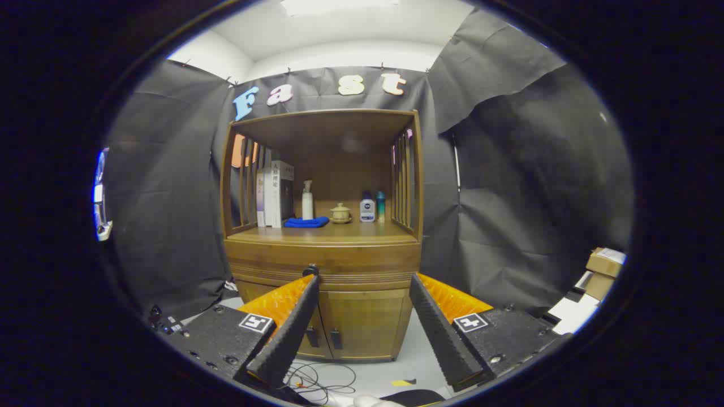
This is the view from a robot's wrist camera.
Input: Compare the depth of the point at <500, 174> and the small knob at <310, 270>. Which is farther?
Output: point at <500, 174>
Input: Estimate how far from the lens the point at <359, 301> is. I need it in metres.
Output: 0.430
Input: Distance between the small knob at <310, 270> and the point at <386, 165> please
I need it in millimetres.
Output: 584
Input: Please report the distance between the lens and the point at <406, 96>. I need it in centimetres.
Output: 108.7
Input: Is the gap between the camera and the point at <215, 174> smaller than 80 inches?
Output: Yes
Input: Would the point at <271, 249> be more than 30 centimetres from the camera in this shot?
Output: Yes
